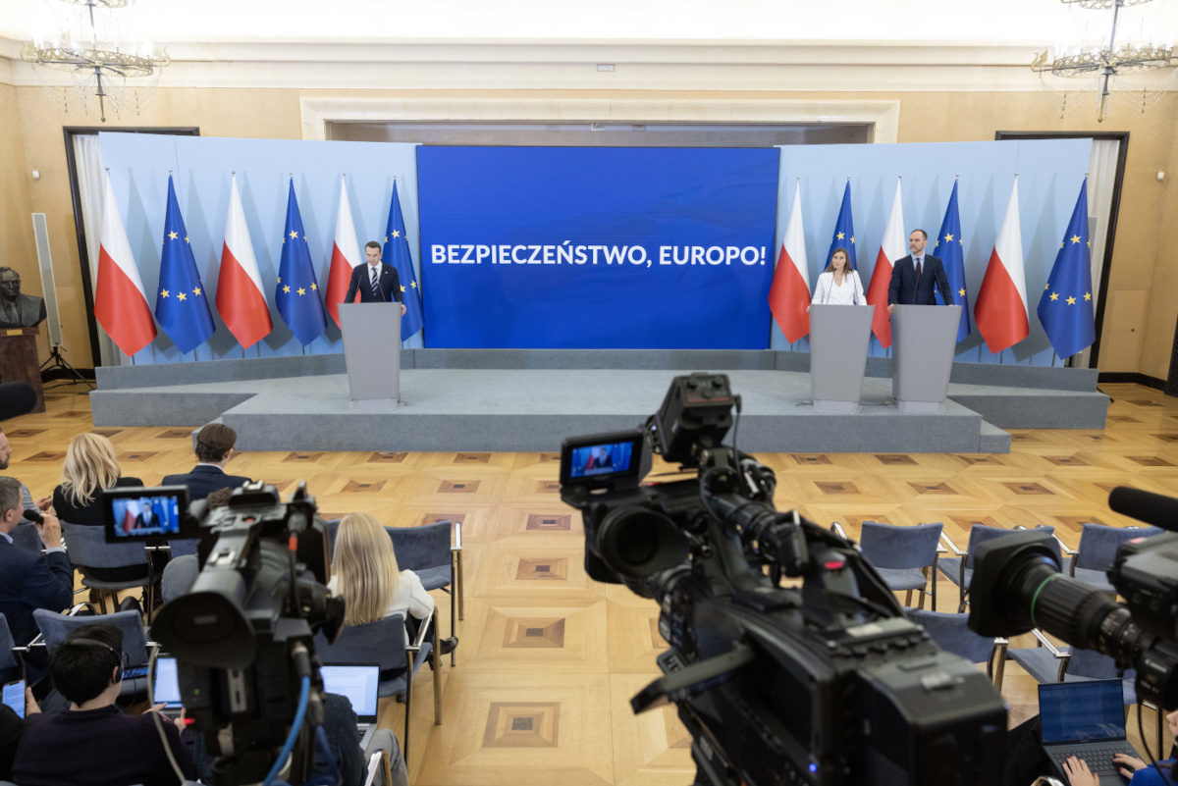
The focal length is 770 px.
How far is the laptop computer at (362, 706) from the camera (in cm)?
225.0
